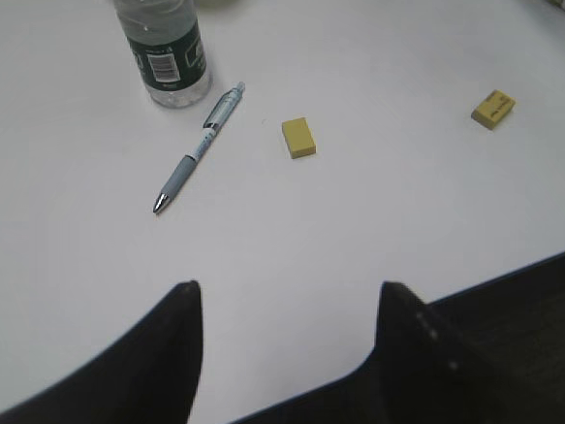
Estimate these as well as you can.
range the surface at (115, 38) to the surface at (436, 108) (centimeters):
31.9
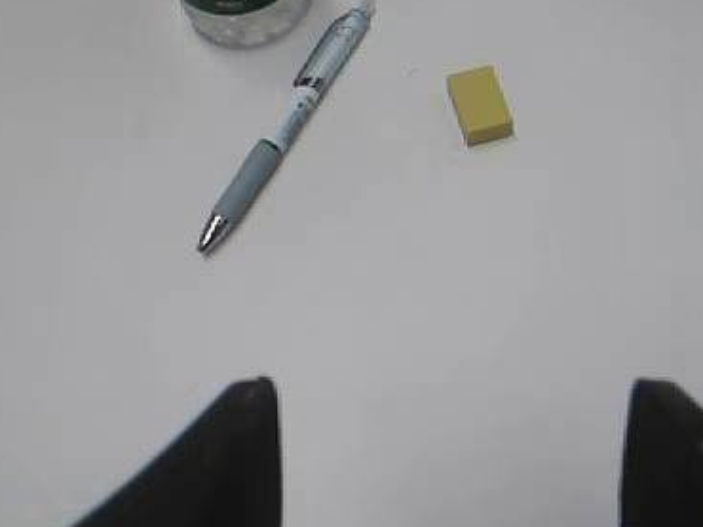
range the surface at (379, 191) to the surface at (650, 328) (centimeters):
12.4
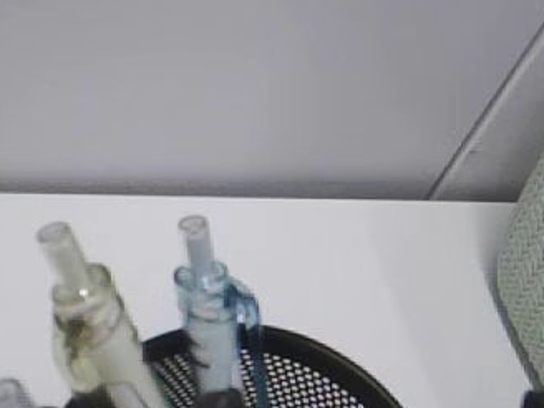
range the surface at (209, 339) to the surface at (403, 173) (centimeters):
22.6
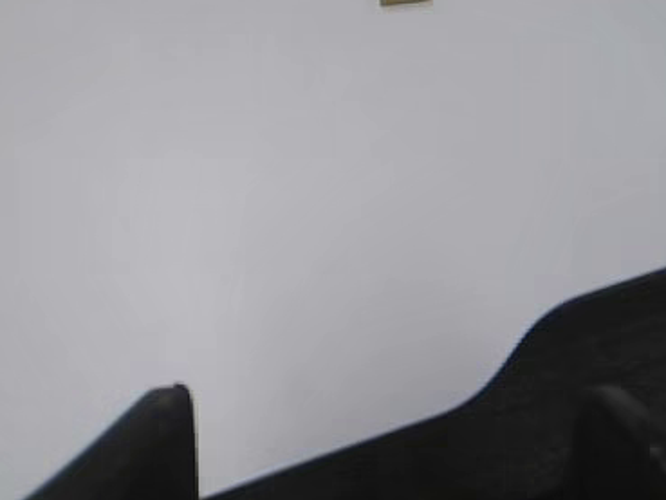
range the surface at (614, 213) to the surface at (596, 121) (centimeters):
4.0
